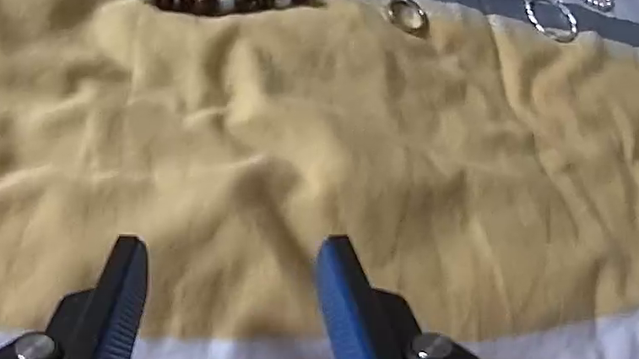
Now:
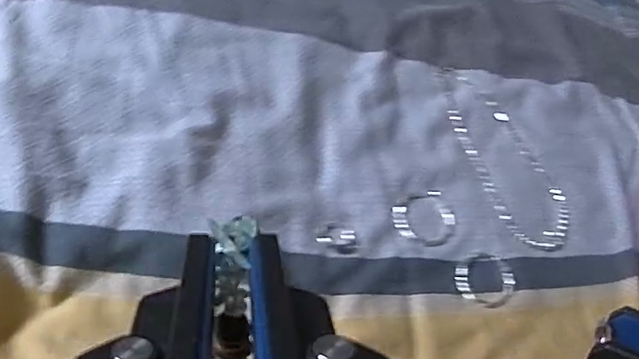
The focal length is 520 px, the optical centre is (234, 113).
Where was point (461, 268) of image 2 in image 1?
[525, 4]
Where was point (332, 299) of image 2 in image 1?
[413, 1]
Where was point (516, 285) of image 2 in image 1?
[579, 25]
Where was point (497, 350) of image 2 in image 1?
[576, 76]
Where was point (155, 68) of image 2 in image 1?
out of view
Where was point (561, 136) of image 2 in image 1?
out of view
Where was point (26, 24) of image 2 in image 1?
out of view
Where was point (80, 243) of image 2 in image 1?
out of view
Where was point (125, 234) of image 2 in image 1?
out of view
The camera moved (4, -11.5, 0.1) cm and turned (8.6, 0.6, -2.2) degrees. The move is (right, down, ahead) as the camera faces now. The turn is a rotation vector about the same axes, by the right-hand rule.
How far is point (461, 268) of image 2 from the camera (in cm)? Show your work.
In image 1: (525, 4)
Lens distortion: too large to triangulate
Depth by eye ≈ 29.0 cm
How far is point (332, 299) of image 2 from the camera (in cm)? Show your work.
In image 1: (413, 1)
Lens distortion: too large to triangulate
Depth by eye ≈ 26.3 cm
